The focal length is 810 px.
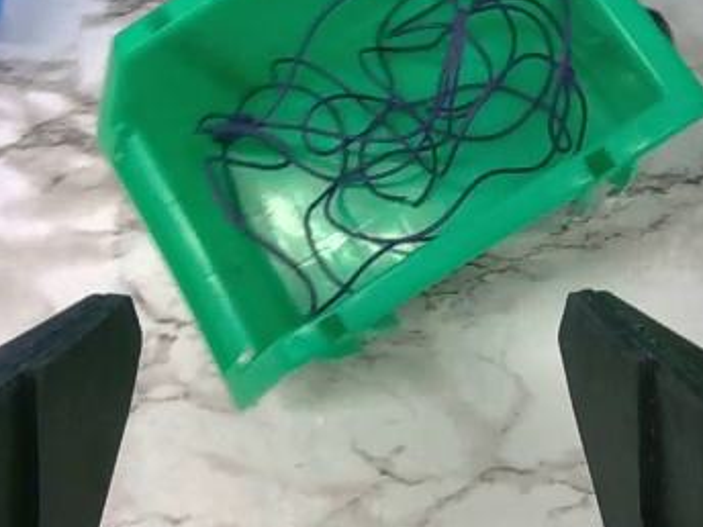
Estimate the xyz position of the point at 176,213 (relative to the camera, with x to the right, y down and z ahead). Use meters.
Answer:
(-0.061, -0.018, 0.284)

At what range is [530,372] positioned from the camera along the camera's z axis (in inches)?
11.73

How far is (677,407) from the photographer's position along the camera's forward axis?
95 millimetres

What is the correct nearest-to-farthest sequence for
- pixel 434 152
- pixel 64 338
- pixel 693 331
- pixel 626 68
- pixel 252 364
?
pixel 64 338
pixel 626 68
pixel 252 364
pixel 693 331
pixel 434 152

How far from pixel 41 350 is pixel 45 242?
0.25 m

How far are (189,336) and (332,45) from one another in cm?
12.9

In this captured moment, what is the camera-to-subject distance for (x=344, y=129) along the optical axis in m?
0.32

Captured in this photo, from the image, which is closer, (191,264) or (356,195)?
(191,264)

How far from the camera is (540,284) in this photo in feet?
0.98

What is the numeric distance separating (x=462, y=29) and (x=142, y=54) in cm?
11.7

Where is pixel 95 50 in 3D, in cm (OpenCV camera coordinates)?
(-11.1, -9.3, 34.6)

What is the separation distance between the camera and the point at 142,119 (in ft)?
0.95

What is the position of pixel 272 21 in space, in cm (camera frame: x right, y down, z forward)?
(-2.7, -8.4, 27.4)

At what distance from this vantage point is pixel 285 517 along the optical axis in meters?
0.32

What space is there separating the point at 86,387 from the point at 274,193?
20.5 centimetres

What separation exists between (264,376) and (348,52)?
0.13m

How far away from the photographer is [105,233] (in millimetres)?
341

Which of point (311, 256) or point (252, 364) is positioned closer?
point (252, 364)

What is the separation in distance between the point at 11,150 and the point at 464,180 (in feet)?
0.65

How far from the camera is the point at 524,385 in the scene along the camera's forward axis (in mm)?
298

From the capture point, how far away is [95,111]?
34.4cm

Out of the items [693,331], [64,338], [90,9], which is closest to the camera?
[64,338]

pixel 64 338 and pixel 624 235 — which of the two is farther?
pixel 624 235
